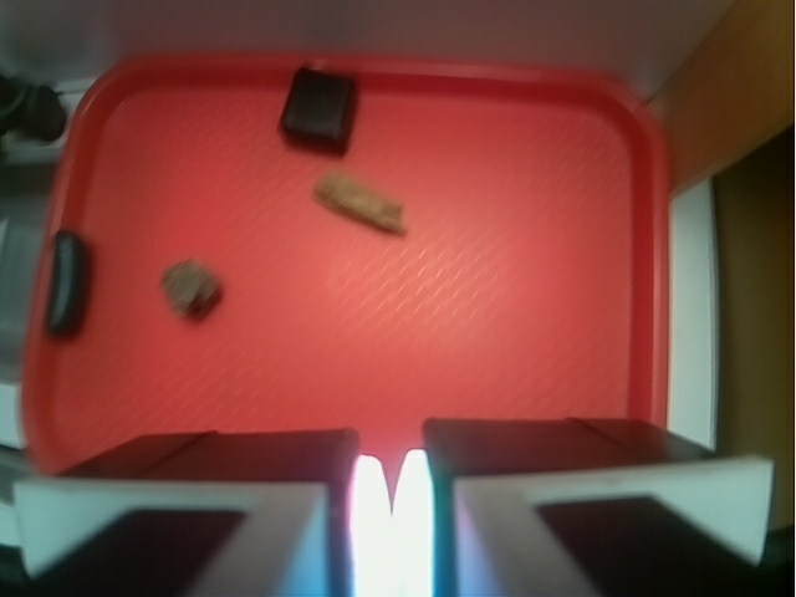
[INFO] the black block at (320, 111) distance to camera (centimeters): 27
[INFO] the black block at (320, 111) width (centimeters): 5
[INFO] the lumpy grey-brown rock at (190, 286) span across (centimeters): 4
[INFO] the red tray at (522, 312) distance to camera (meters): 0.26
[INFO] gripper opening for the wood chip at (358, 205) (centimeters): 2
